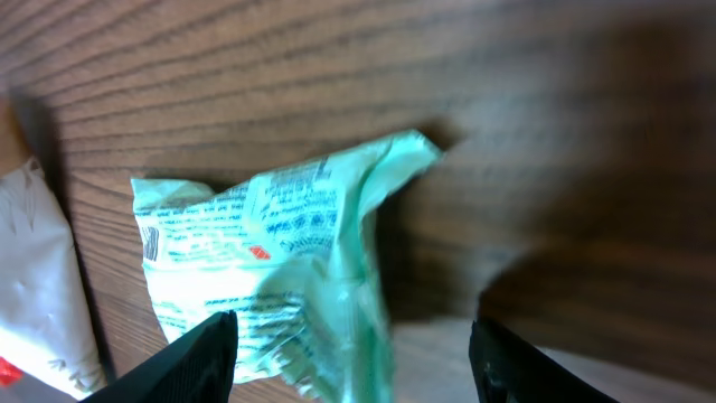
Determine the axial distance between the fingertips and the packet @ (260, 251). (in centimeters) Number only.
1.7
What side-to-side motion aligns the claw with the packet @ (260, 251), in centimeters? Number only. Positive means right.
-2.7
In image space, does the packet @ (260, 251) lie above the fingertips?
yes
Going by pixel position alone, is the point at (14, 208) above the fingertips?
yes
